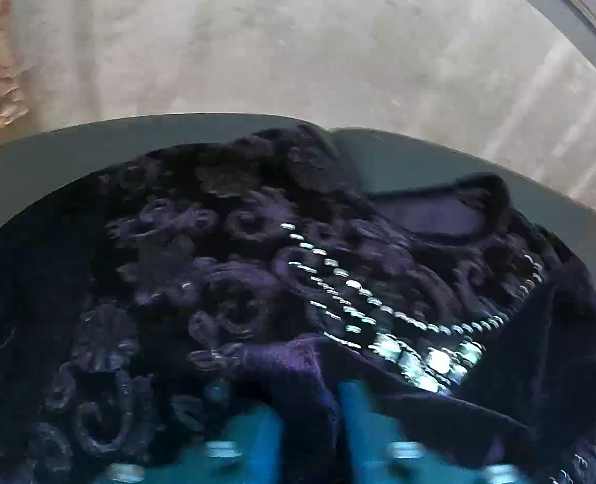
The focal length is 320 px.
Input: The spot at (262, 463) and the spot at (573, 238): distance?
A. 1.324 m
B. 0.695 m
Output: B. 0.695 m
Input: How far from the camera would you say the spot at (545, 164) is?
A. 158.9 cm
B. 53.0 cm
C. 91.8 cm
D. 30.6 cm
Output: B. 53.0 cm
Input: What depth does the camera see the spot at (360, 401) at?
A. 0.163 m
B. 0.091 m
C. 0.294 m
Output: B. 0.091 m
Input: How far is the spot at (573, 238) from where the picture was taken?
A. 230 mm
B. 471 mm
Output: B. 471 mm
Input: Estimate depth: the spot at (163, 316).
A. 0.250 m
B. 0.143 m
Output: B. 0.143 m
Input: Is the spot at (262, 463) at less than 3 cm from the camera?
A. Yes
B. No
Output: B. No
